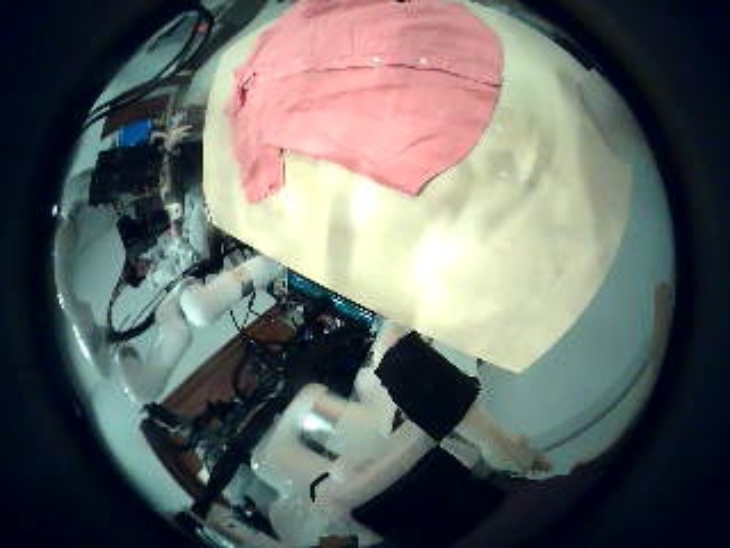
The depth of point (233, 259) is 2.01 meters.
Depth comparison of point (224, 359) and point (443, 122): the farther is point (224, 359).
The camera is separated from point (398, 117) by 0.20 meters.
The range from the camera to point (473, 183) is 0.20 meters.
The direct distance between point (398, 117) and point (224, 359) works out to 1.94 meters.
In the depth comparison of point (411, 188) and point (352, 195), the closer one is point (411, 188).
